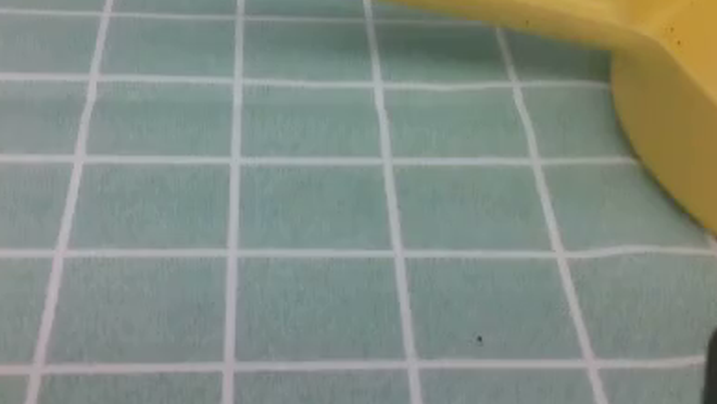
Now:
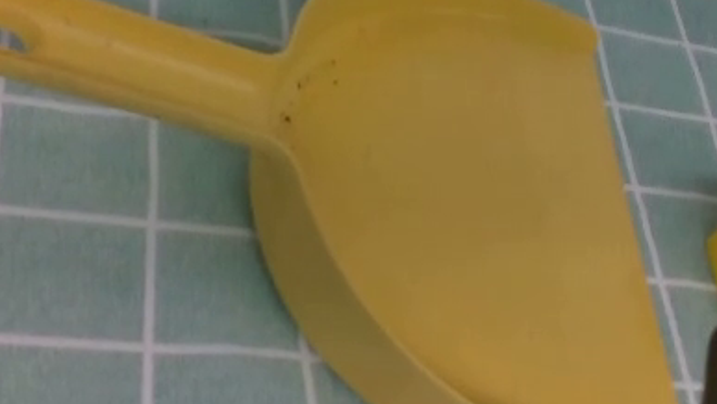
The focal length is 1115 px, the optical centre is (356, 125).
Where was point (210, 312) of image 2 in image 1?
[611, 225]
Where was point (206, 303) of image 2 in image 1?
[605, 219]
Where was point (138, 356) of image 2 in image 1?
[552, 263]
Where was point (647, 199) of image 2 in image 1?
out of view
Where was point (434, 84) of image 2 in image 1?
out of view
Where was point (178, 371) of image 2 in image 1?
[594, 273]
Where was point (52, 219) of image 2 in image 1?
[446, 167]
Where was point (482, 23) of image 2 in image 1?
out of view
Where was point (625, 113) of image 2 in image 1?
out of view
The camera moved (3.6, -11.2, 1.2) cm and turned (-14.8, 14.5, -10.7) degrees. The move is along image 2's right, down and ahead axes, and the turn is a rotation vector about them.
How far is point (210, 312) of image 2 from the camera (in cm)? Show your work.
Match in image 1: (611, 225)
Lens distortion: small
With the camera's turn undone = (611, 225) rotated by (14.8, -14.5, 10.7) degrees = (330, -45)
Disparity in y = -45 − 312 = -357 px
Pixels from centre = -45 − 125 = -170 px
Depth = (focal length × move down − pixels from centre × move ahead) ÷ disparity = (1115 × (-11.2) − (-170) × 1.2) ÷ (-357) = (-12488 − (-204)) ÷ (-357) = -12284 ÷ (-357) = 34.4 cm
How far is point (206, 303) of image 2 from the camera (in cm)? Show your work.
Match in image 1: (605, 219)
Lens distortion: small
With the camera's turn undone = (605, 219) rotated by (14.8, -14.5, 10.7) degrees = (325, -52)
Disparity in y = -52 − 303 = -355 px
Pixels from centre = -52 − 125 = -177 px
Depth = (focal length × move down − pixels from centre × move ahead) ÷ disparity = (1115 × (-11.2) − (-177) × 1.2) ÷ (-355) = (-12488 − (-212.4)) ÷ (-355) = -12275.6 ÷ (-355) = 34.6 cm
